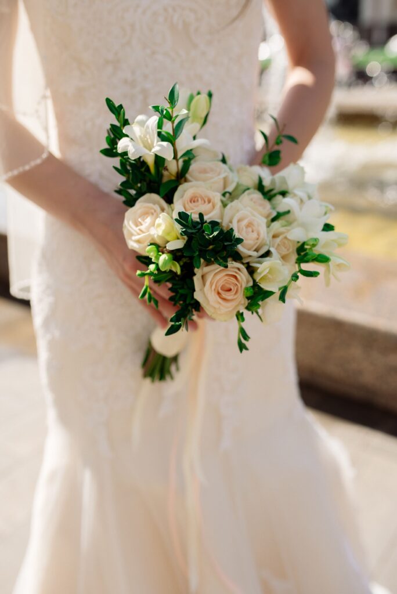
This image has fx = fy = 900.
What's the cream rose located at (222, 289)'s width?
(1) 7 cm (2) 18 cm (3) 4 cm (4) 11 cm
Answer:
(1)
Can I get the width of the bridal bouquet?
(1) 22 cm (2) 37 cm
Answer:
(1)
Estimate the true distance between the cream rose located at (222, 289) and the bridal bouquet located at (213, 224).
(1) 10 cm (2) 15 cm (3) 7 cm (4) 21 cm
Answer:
(3)
